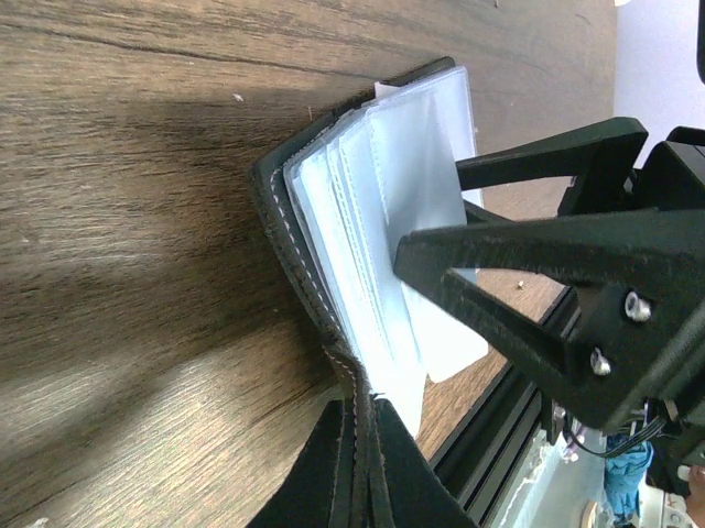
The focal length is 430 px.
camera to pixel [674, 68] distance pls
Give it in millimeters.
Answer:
566
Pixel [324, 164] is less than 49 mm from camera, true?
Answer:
No
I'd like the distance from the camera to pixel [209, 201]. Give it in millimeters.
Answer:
106
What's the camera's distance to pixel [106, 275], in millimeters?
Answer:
88
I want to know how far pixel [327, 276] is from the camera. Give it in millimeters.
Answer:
97
